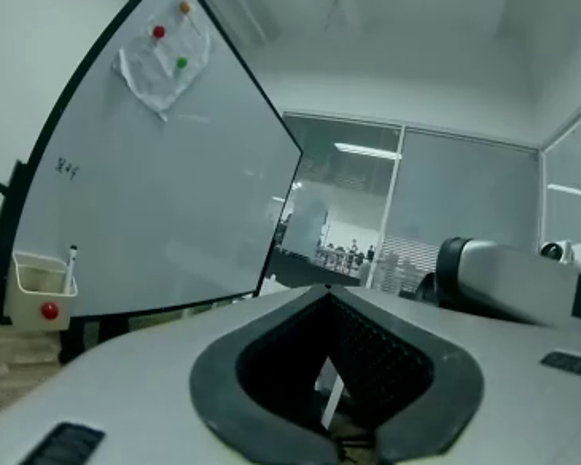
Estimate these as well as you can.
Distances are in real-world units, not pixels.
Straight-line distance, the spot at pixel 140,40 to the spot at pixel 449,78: 2.45 m.
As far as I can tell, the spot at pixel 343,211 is 2.00 m from the camera.
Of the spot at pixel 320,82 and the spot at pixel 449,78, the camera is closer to the spot at pixel 449,78.
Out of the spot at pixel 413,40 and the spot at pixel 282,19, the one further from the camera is the spot at pixel 282,19.
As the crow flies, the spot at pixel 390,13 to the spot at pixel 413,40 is 0.40 m.
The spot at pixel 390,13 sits 1.70 m from the camera.
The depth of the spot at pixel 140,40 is 0.39 m.
